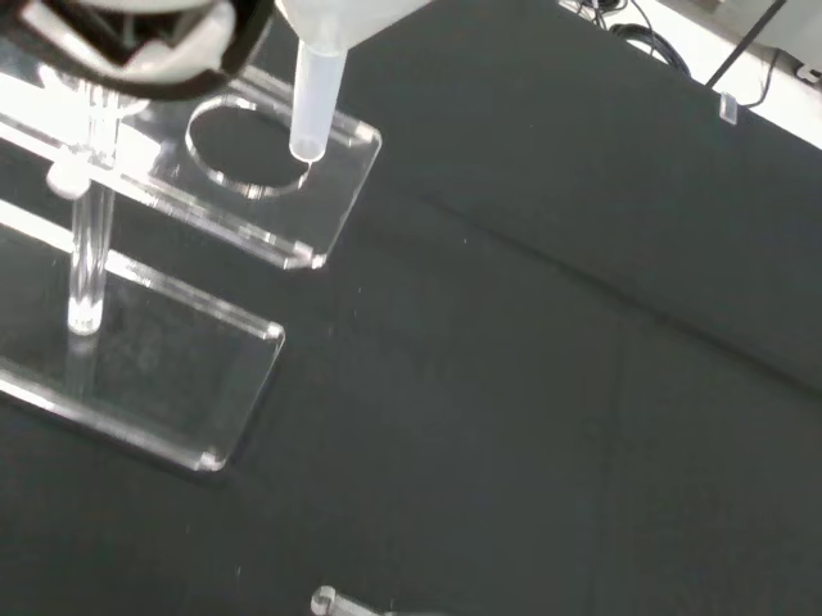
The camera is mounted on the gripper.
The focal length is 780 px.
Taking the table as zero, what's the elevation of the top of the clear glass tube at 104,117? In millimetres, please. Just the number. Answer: 187
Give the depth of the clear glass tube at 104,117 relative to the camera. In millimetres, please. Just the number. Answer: 275
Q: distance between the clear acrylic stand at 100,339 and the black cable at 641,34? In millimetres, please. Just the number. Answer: 2120
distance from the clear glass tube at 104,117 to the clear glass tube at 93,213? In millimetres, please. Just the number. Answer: 76
